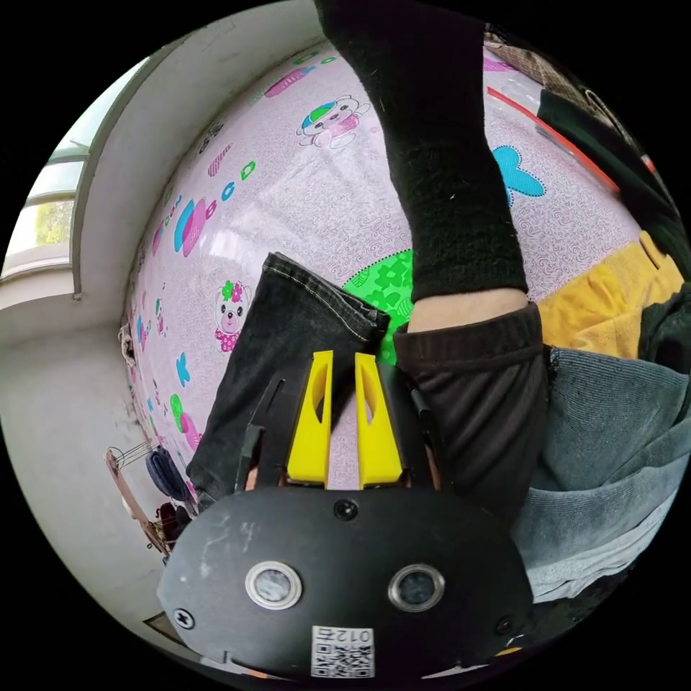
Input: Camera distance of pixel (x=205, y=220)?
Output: 47.4 cm
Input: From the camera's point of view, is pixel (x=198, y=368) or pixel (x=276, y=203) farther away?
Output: pixel (x=198, y=368)
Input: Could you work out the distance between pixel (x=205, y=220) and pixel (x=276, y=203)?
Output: 34.3 cm
